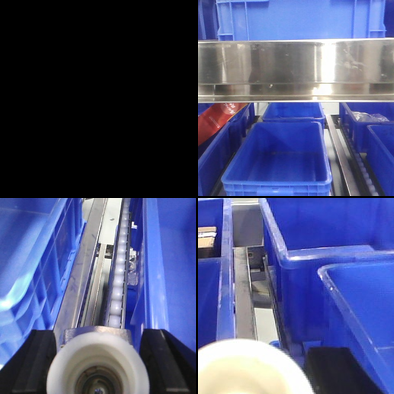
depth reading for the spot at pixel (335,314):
48.6 cm
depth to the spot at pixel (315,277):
58.4 cm
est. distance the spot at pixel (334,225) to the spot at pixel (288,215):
12.4 cm
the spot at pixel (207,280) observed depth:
57.4 cm
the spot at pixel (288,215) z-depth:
94.8 cm
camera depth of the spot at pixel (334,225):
98.8 cm
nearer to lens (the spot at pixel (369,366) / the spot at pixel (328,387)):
The spot at pixel (328,387)
